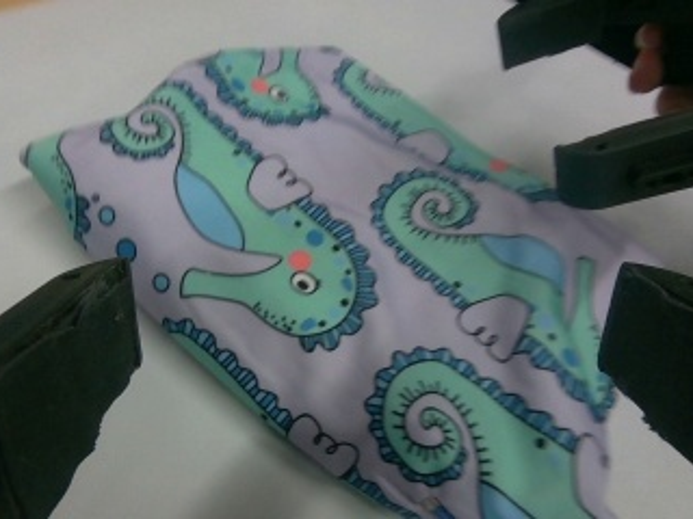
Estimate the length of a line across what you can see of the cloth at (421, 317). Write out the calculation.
True size ≈ 18.9 cm
Edges: (112, 119), (604, 434)
Size in pixels = √((604 − 112)² + (434 − 119)²) = 584 px
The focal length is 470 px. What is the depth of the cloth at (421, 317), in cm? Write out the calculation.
Depth = focal length × true size ÷ size in pixels = 470 × 18.9 ÷ 584 = 15.2 cm
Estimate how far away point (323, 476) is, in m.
0.149
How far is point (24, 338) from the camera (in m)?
0.063
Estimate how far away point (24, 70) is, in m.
0.219
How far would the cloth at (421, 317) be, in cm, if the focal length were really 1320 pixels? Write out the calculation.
Depth = focal length × true size ÷ size in pixels = 1320 × 18.9 ÷ 584 = 42.7 cm
